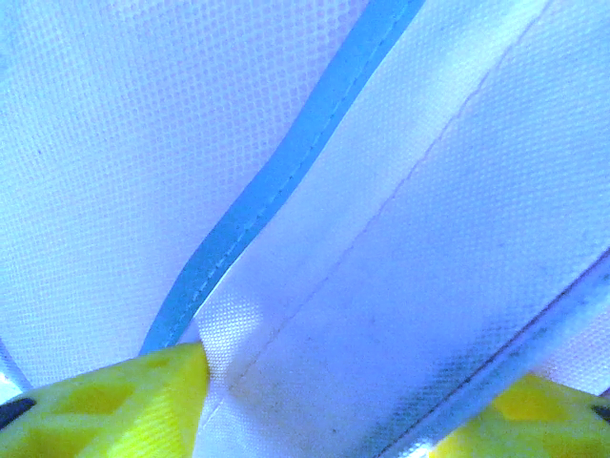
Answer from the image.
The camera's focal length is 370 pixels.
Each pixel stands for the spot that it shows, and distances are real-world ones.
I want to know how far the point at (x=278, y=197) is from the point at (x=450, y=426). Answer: about 58 mm
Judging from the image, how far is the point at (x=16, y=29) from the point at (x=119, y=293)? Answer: about 70 mm
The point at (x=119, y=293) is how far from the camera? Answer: about 107 mm
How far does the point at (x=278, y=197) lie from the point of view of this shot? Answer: about 83 mm
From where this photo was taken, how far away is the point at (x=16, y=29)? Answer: about 86 mm
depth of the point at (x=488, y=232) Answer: about 65 mm
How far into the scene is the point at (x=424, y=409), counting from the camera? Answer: about 73 mm
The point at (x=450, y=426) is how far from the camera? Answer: about 72 mm
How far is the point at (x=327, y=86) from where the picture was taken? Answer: about 76 mm
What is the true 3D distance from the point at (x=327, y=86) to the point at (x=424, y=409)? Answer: about 68 mm
